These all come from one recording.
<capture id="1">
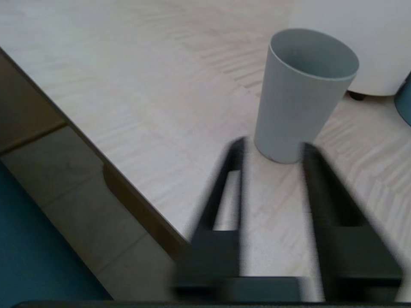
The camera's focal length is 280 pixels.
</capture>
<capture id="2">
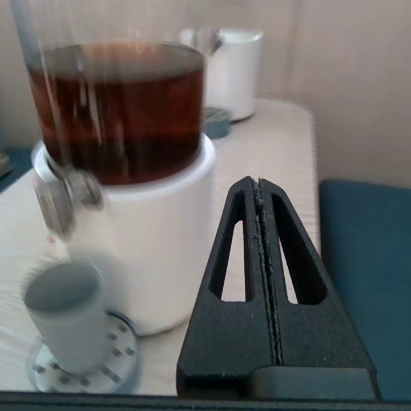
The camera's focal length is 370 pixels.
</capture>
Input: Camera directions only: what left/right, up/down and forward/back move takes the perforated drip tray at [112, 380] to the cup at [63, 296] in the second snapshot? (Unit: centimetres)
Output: 5.2 left / 9.2 up / 0.1 back
